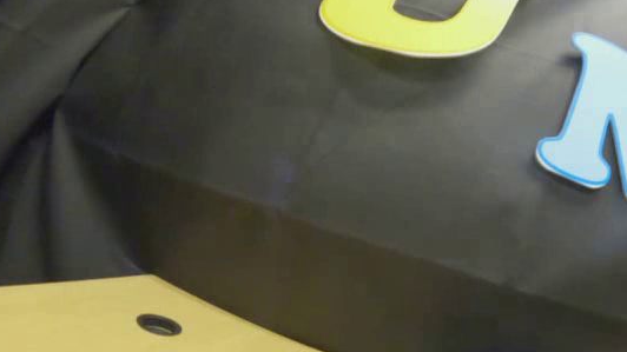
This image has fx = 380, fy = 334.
Compute the depth of point (489, 124) in camera coordinates. I need it in millimetres. No need to be exact.
486 millimetres
From where this photo was taken, how far away is point (363, 148) in millimetres? No need to be exact.
517 millimetres
What distance separates point (345, 238) from the camera in millimetres? No need to be exact.
496 millimetres
Measured from the camera, is point (312, 47) farther than point (591, 208)?
Yes
